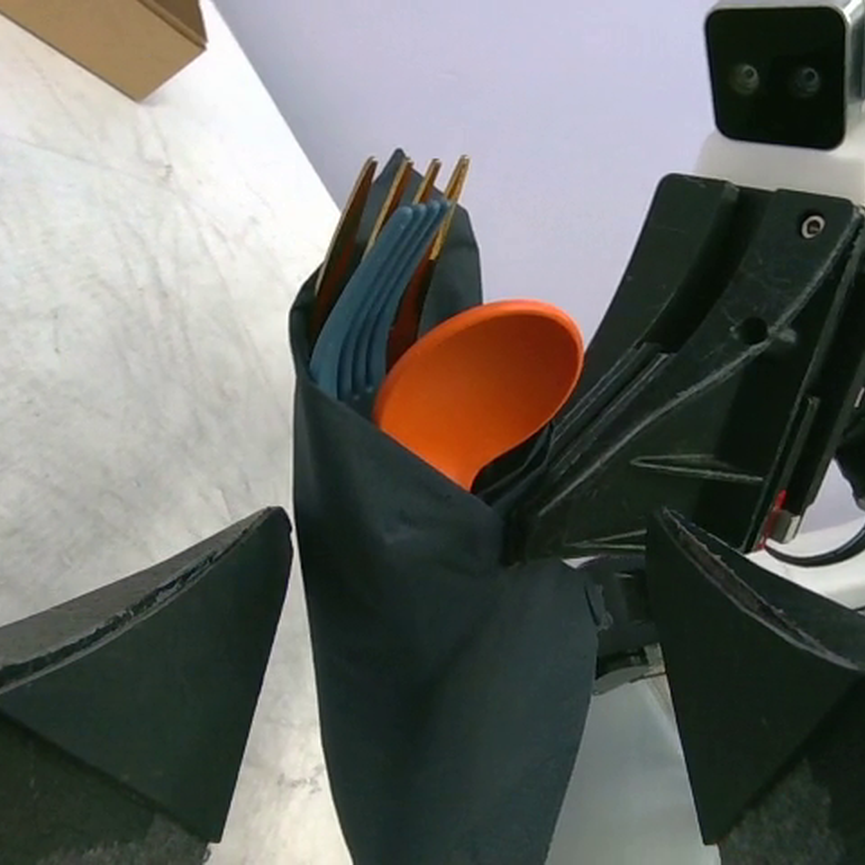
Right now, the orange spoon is 39 millimetres from the gripper tips.
